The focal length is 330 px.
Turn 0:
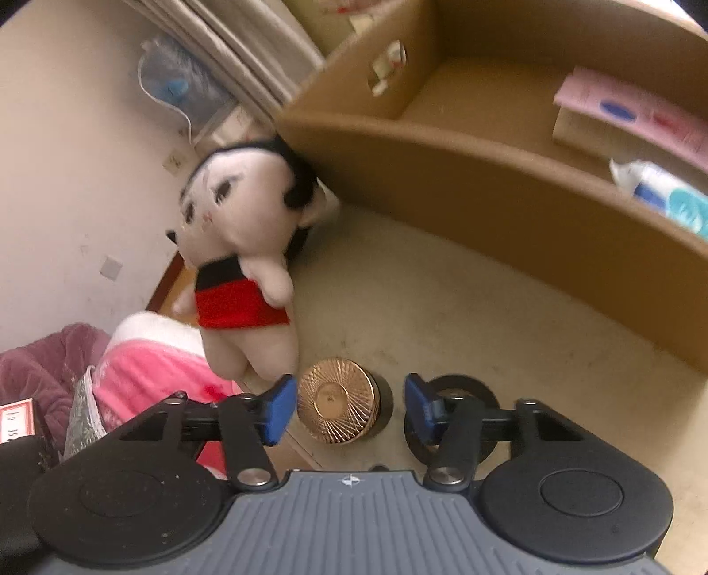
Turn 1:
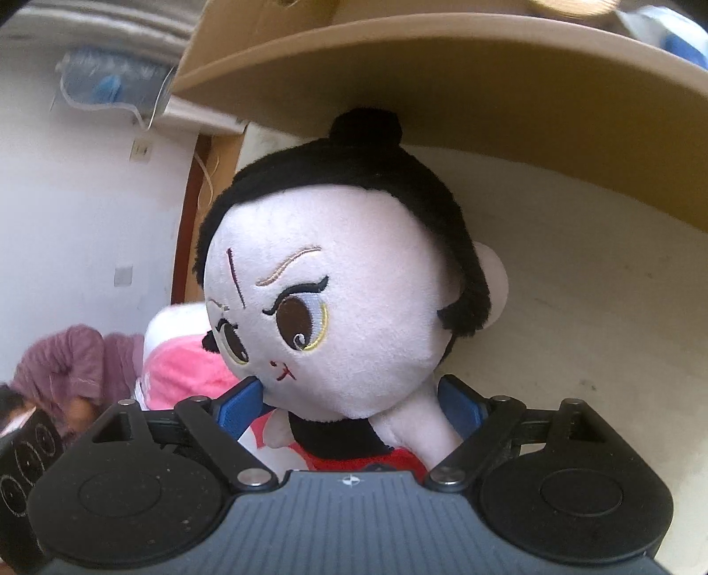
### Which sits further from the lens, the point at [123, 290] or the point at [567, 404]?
point at [123, 290]

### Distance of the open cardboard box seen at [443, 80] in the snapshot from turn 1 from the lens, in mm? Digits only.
94

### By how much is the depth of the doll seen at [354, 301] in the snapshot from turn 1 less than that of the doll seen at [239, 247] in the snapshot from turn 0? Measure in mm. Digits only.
136

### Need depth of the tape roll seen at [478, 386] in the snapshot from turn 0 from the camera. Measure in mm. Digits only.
200

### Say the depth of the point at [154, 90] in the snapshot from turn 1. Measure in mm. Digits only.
737

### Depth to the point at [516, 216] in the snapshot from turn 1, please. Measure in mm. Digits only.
173

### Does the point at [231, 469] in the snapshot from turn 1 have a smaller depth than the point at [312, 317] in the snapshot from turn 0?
yes

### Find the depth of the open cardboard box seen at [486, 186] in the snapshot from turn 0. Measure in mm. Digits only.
153

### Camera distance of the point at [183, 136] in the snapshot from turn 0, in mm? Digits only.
1042

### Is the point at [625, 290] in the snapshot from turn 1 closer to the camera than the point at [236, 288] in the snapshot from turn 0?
yes

